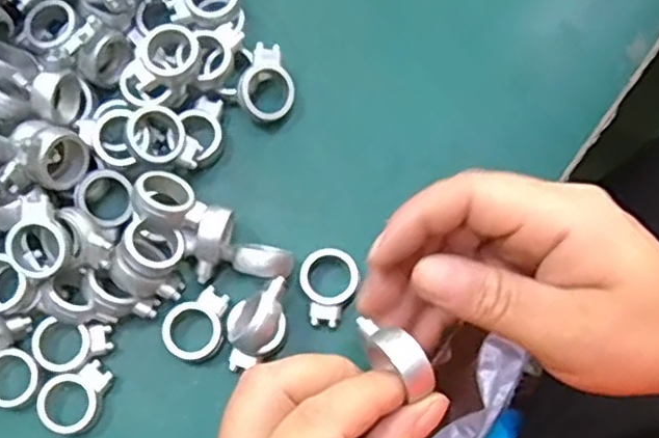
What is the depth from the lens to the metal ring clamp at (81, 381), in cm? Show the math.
Opposite edges: (36, 398), (102, 398)
True size across the line of sight: about 2.9 cm
Size in the image = 102 - 36 = 66 px
Focal length: about 690 px
Distance from the camera = focal length * true size / size in the image = 690 * 2.9 / 66 = 30.3 cm
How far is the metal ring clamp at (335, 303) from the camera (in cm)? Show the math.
Opposite edges: (329, 247), (329, 329)
True size across the line of sight: about 3.7 cm
Size in the image = 329 - 247 = 82 px
Distance from the camera = focal length * true size / size in the image = 690 * 3.7 / 82 = 31.1 cm
